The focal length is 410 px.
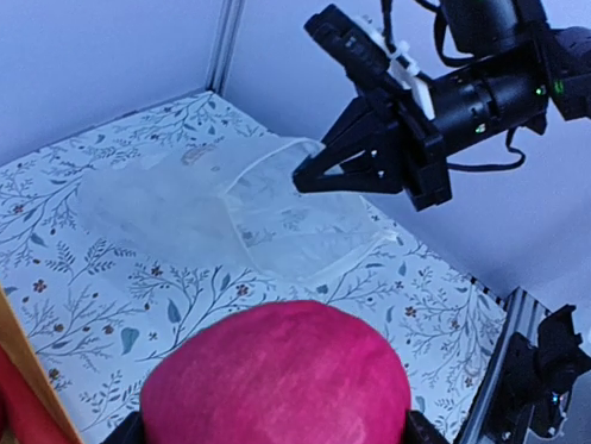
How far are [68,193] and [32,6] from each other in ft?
0.870

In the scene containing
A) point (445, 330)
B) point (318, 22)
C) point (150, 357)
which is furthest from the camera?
point (445, 330)

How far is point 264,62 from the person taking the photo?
2.481 ft

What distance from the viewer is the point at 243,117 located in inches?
29.63

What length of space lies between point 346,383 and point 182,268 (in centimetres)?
42.8

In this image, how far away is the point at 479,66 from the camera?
10.18 inches

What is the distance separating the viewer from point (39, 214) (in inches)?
18.03

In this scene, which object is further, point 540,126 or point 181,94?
point 181,94

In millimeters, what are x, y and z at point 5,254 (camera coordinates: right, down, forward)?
(-350, 38, 403)

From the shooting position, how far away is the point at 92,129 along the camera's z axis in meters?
0.618

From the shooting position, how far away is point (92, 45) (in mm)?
526

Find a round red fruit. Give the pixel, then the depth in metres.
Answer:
(275,406), 0.072 metres

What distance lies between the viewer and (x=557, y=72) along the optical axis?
0.226 m

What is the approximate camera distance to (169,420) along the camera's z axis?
74mm

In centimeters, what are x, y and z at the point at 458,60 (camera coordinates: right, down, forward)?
(12.3, -12.1, 27.2)

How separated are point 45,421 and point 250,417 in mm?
316

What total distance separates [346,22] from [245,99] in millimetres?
646
